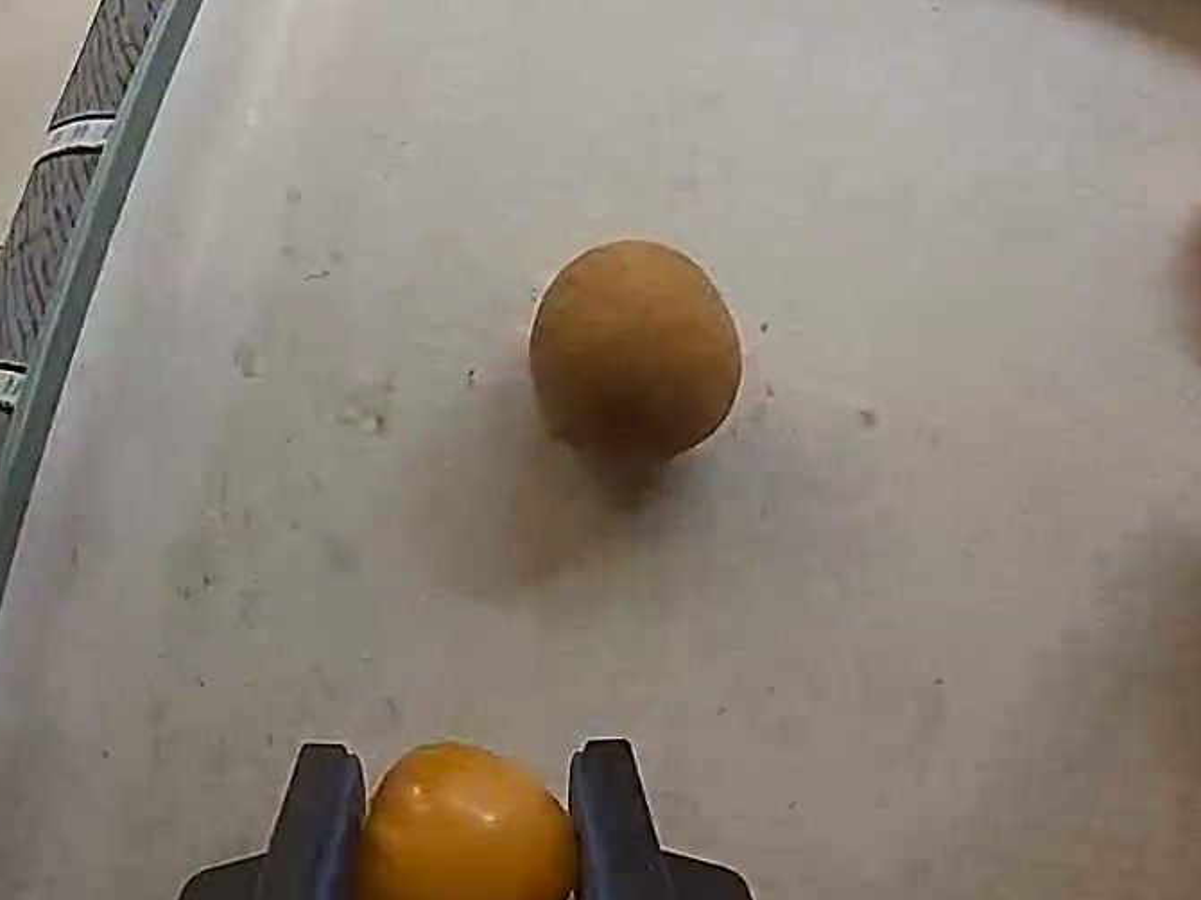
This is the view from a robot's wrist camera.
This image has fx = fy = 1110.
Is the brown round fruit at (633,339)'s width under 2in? yes
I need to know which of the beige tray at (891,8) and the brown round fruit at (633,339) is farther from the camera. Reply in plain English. From the camera's viewpoint, the farther of the beige tray at (891,8) and the brown round fruit at (633,339) is the beige tray.
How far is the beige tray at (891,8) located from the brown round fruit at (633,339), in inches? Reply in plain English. The distance of the beige tray at (891,8) from the brown round fruit at (633,339) is about 3.4in.
